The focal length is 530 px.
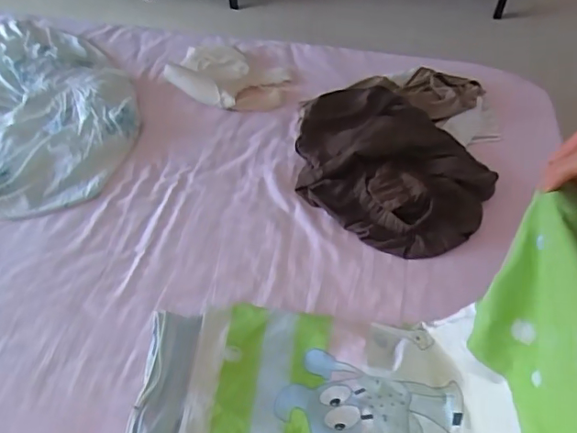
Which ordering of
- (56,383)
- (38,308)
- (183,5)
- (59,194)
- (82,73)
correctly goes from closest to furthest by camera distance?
(56,383)
(38,308)
(59,194)
(82,73)
(183,5)

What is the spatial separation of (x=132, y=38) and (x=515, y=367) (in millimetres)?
1001

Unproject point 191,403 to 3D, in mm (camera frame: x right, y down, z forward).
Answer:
(-135, 260, 744)

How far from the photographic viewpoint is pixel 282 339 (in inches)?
30.71

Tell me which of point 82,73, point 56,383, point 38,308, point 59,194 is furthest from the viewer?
point 82,73

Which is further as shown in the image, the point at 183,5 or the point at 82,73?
the point at 183,5

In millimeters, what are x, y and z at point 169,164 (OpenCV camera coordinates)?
(-229, -100, 1023)

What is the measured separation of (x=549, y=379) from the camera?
56.9cm

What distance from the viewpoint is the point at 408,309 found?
0.822 metres

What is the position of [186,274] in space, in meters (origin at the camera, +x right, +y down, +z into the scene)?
(-0.164, 0.094, 0.862)

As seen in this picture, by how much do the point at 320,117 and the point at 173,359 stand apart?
0.488 metres

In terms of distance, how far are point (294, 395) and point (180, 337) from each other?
18.6 cm

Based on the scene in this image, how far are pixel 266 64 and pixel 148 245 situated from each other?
48.3 centimetres

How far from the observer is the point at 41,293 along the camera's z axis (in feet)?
2.838

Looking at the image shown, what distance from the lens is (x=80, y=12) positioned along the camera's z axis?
80.82 inches

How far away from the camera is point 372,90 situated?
0.999 m

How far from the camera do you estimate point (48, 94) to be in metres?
1.038

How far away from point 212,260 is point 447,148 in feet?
1.537

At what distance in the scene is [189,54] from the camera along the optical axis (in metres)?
1.110

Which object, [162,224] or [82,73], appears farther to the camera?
[82,73]

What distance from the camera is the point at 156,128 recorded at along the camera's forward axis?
3.392ft

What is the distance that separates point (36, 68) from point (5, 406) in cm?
66.2

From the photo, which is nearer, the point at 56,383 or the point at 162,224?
the point at 56,383
